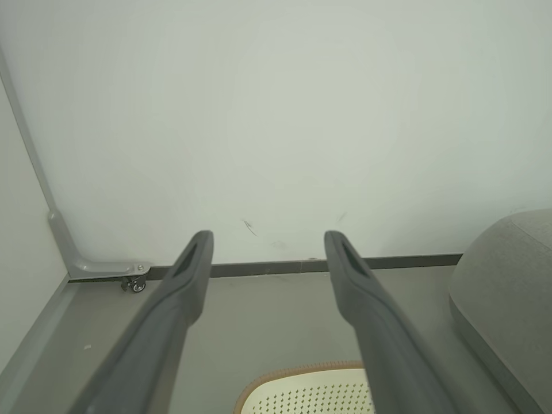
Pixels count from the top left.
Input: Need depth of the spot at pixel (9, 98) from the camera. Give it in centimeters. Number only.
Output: 61.2
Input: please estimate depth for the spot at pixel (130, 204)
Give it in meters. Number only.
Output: 0.773
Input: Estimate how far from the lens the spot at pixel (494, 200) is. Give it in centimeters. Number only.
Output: 88.5
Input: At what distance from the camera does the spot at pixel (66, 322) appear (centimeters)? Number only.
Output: 71.9
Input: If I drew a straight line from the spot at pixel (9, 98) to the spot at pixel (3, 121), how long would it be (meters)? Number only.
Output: 0.061
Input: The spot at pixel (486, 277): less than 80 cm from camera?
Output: Yes
